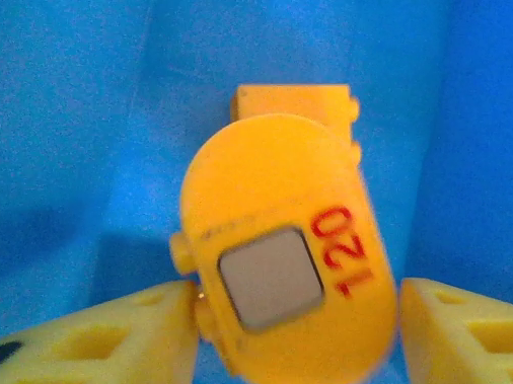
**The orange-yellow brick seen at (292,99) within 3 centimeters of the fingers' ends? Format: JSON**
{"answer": false}

